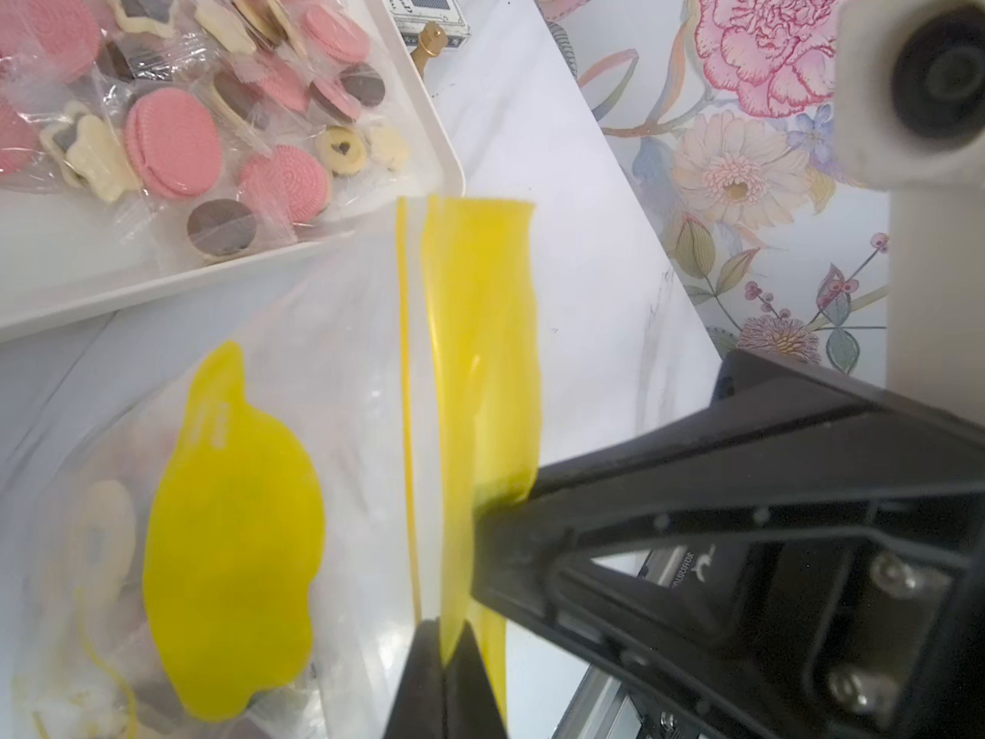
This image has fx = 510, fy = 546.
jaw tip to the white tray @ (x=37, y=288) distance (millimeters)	210
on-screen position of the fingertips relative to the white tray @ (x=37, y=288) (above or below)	below
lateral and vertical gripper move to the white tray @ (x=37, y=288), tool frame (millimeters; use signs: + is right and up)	-162, 21
